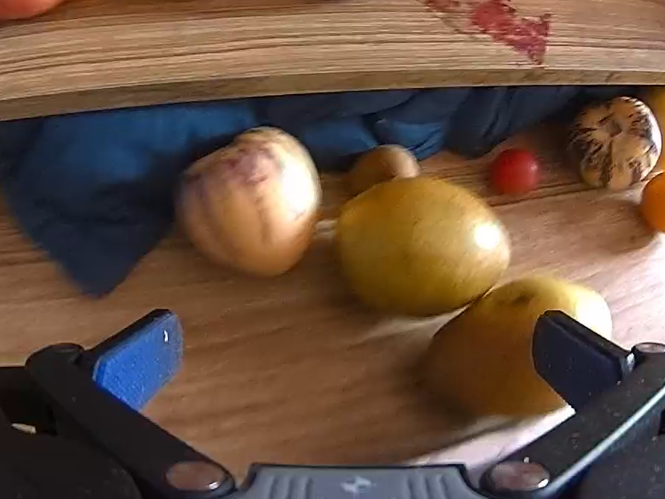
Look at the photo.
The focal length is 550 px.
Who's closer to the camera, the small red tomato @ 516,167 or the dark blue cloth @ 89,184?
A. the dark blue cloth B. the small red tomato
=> A
